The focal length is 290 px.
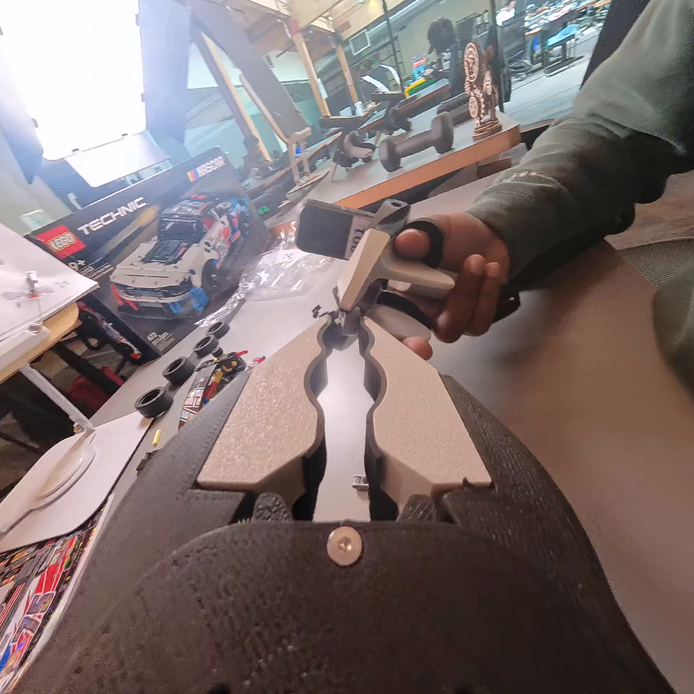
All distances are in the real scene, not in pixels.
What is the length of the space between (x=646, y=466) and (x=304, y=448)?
19.7 centimetres

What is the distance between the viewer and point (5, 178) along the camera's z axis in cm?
283.7

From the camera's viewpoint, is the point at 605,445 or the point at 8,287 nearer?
the point at 605,445

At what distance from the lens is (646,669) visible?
0.134ft

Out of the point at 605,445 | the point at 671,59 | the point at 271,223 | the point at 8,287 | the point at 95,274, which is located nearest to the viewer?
the point at 605,445

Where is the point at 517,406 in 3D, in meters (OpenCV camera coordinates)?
(0.124, 0.043, 0.212)

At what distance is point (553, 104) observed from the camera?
283.5cm

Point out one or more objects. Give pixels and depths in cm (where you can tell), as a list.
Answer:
- lego box (150, 262): 54.7 cm
- plastic bag (278, 270): 61.6 cm
- grey table (526, 432)
- sticker sheet (34, 586): 27.0 cm

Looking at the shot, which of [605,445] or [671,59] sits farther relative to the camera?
[671,59]

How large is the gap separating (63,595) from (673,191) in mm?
2296

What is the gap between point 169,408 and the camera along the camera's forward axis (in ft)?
1.36

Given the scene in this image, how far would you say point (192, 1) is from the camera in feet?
2.89

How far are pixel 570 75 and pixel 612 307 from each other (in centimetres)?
518.1

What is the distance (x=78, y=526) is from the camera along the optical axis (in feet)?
1.00

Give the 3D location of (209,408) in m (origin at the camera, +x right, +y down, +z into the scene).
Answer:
(-0.039, 0.017, 0.082)

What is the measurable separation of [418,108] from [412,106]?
59mm

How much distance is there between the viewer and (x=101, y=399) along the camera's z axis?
1.83 m

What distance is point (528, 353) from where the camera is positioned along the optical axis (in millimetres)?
241
